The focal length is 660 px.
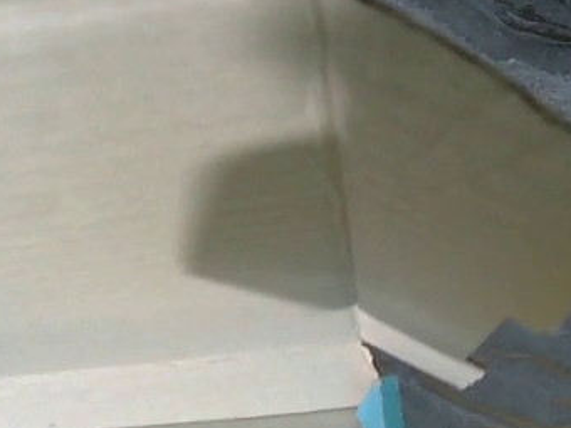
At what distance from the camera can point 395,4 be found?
255mm

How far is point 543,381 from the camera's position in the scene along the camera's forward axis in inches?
6.66

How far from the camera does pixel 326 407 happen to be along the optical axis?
170 millimetres

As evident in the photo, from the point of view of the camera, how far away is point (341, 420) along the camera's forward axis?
0.563ft

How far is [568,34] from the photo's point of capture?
0.234 metres

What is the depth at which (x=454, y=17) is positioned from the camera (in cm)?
24.7
